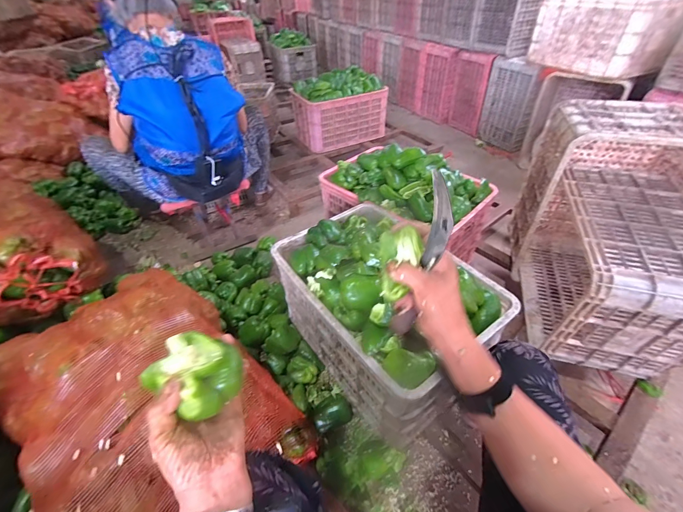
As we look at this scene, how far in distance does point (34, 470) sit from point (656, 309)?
119.8 centimetres

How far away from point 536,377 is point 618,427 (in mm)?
441

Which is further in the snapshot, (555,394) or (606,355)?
(606,355)

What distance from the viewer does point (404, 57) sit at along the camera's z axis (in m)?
2.010

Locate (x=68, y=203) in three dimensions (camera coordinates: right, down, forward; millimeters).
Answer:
(-1287, -250, 1468)

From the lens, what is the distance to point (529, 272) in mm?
991

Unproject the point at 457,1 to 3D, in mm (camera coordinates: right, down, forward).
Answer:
(593, -1298, 1585)

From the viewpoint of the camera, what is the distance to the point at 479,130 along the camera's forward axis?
1.726 m

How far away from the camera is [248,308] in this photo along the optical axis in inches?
41.06

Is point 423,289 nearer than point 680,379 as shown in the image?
Yes

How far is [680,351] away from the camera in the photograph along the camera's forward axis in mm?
646

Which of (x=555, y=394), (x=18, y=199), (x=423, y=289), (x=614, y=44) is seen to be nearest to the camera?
(x=423, y=289)

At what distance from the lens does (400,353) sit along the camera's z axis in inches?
21.52

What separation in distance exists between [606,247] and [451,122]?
1.442 metres

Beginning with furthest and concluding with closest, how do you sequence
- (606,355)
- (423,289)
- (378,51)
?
(378,51) > (606,355) > (423,289)

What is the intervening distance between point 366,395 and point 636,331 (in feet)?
1.927

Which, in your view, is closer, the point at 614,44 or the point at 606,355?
the point at 606,355

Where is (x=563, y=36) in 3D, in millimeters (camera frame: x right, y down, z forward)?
(865, -857, 1212)

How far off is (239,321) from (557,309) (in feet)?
3.089

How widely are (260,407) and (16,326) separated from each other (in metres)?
0.847

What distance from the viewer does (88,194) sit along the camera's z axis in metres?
1.527

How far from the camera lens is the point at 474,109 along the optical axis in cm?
172.4

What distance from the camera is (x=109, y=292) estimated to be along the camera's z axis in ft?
3.602
